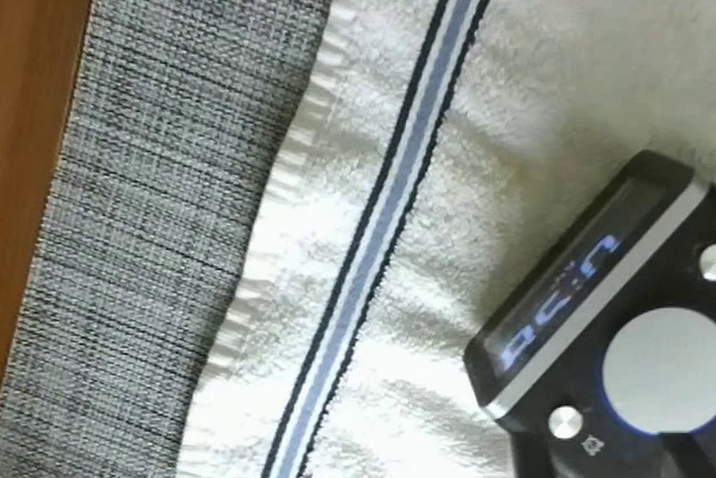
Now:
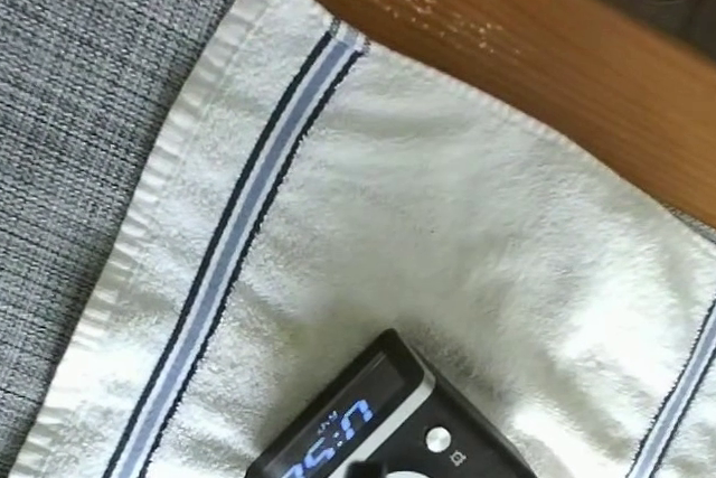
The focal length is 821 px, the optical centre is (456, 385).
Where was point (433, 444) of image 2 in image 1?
[709, 271]
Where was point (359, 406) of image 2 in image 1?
[604, 244]
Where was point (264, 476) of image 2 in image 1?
[486, 348]
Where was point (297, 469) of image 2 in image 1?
[525, 331]
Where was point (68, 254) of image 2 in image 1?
[262, 96]
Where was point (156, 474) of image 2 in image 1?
[363, 355]
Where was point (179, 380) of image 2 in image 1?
[386, 238]
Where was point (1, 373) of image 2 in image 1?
[199, 243]
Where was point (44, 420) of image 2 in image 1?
[242, 294]
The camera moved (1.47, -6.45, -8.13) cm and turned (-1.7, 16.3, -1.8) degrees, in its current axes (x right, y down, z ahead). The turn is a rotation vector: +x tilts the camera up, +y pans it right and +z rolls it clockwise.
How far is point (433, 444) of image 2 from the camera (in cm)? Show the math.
Match in image 1: (709, 271)
Lens distortion: small
With the camera's turn undone = (709, 271) rotated by (1.7, -16.3, 1.8) degrees = (472, 256)
Parallax in y = 256 - 444 = -188 px
Pixels from centre = 256 - 385 = -129 px
Depth = (focal length * move down - pixels from centre * move ahead) / parallax = (821 * (-6.45) - (-129) * (-8.13)) / (-188) = (-5295.45 - 1048.77) / (-188) = -6344.22 / (-188) = 33.7 cm
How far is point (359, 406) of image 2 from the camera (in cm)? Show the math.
Match in image 1: (604, 244)
Lens distortion: small
With the camera's turn undone = (604, 244) rotated by (1.7, -16.3, 1.8) degrees = (373, 221)
Parallax in y = 221 - 406 = -185 px
Pixels from centre = 221 - 385 = -164 px
Depth = (focal length * move down - pixels from centre * move ahead) / parallax = (821 * (-6.45) - (-164) * (-8.13)) / (-185) = (-5295.45 - 1333.32) / (-185) = -6628.77 / (-185) = 35.8 cm
